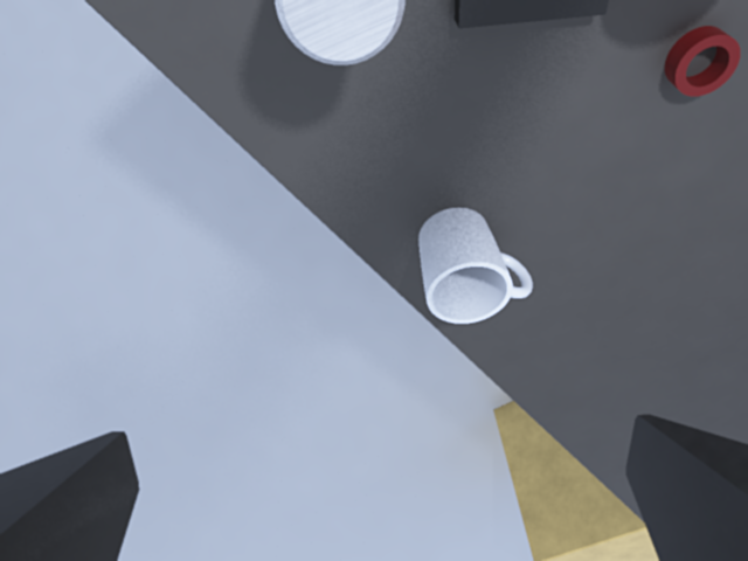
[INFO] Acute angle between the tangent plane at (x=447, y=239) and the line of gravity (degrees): 3
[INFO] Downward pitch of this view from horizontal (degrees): 46
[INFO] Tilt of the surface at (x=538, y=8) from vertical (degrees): 90
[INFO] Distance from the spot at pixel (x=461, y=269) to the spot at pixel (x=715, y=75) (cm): 26.4
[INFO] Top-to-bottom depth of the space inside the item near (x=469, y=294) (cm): 7.7
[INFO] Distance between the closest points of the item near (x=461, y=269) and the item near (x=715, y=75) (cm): 18.6
